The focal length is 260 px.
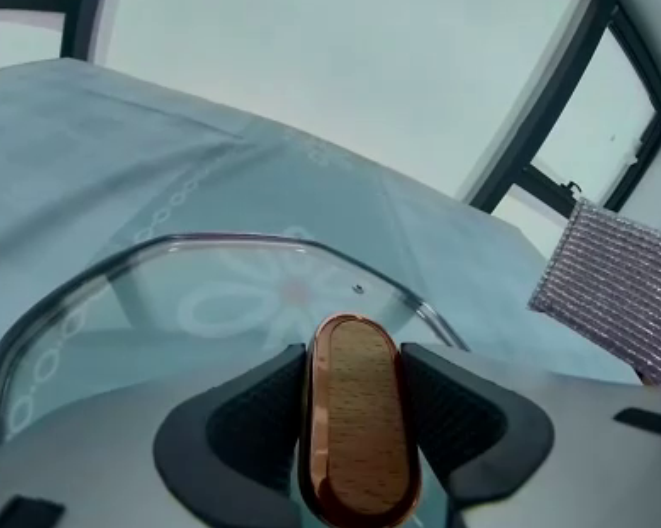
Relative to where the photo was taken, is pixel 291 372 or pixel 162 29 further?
pixel 162 29

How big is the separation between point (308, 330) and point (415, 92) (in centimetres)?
86.5

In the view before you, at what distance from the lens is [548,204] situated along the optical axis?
3.156 feet

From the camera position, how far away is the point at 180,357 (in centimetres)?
12.8

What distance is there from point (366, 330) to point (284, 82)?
2.831 feet

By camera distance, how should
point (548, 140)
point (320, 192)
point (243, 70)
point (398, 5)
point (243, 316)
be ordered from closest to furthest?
point (243, 316)
point (320, 192)
point (398, 5)
point (243, 70)
point (548, 140)

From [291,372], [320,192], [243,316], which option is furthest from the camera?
[320,192]

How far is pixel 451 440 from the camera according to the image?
0.070 meters

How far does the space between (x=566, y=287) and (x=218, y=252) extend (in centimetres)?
24.8

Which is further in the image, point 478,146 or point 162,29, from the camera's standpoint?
point 478,146

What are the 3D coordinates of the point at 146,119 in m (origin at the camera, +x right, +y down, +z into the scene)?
(-0.266, -0.191, 0.288)

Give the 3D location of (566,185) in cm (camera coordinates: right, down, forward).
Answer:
(114.0, -33.6, 91.0)

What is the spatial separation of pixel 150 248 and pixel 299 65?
787 millimetres

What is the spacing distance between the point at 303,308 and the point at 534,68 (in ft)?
3.715

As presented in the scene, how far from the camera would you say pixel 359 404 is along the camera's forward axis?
3.43 inches

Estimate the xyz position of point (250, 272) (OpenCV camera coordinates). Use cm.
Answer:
(-5.9, 0.7, 18.9)

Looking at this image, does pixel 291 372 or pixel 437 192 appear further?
pixel 437 192

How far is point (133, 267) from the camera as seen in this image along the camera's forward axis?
14.9cm

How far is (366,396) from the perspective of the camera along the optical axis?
90 millimetres

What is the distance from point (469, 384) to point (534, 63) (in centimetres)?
114.5

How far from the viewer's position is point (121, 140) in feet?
0.765

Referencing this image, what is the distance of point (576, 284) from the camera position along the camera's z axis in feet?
0.417

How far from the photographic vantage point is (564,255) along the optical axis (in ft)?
0.444
